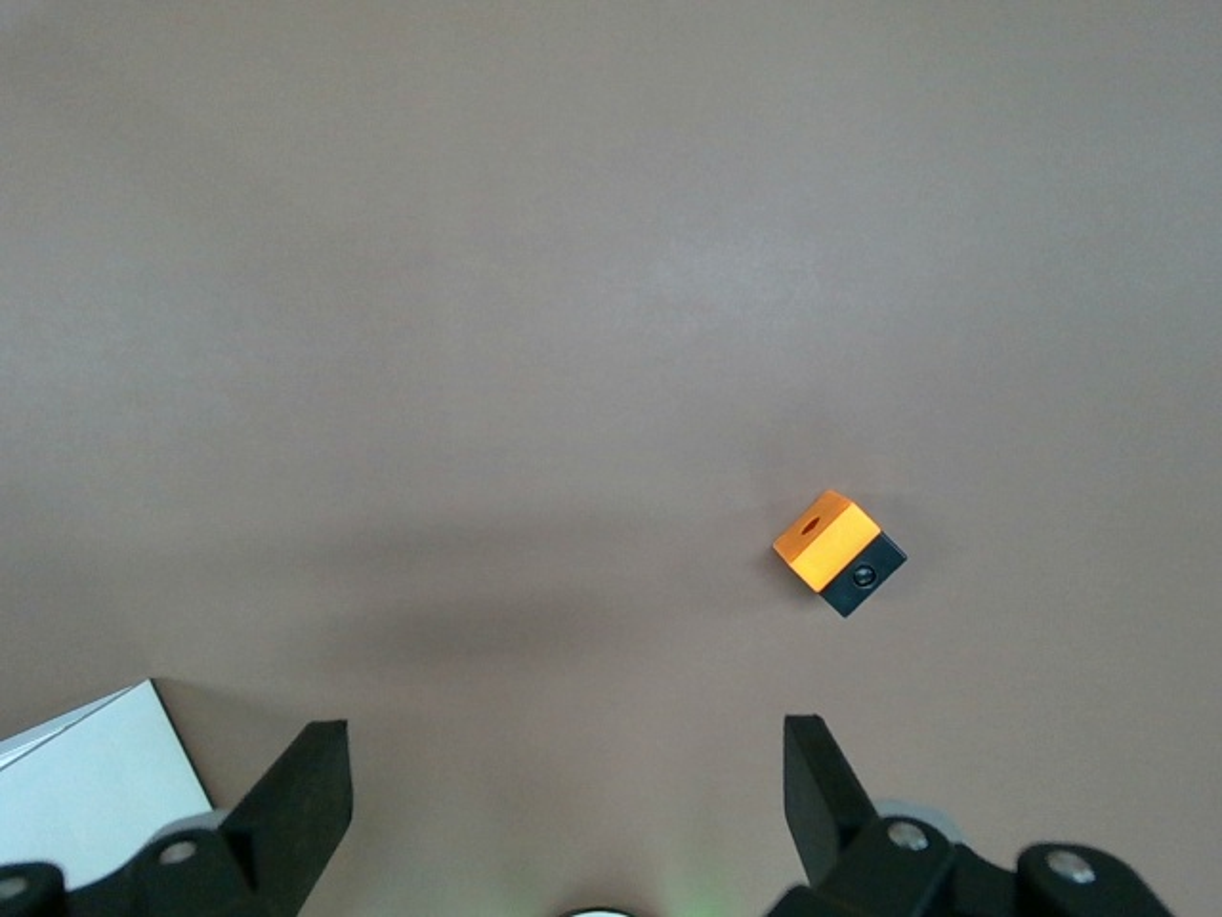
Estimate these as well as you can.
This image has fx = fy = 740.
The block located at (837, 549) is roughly 3 inches across.
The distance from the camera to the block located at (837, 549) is 23 inches.
